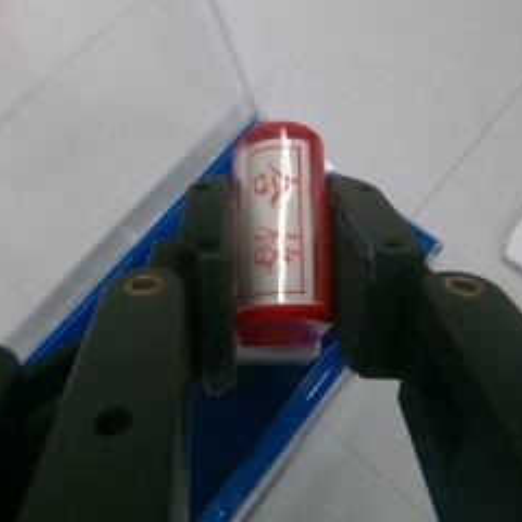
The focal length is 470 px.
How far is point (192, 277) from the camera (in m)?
0.08
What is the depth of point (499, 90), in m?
0.20
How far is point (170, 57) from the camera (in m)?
0.21
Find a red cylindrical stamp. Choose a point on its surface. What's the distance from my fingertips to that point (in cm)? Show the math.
Where the fingertips would meet: at (266, 240), depth ≈ 10.8 cm
Red cylindrical stamp: at (279, 168), depth ≈ 10.4 cm
Forward = object depth − fingertip depth = 10.4 − 10.8 = -0.4 cm
Right of the fingertips ≈ 0.3 cm
Down from the fingertips ≈ -1.6 cm
Distance = √(forward² + right² + down²) = √((-0.4)² + 0.3² + (-1.6)²) = 1.7 cm
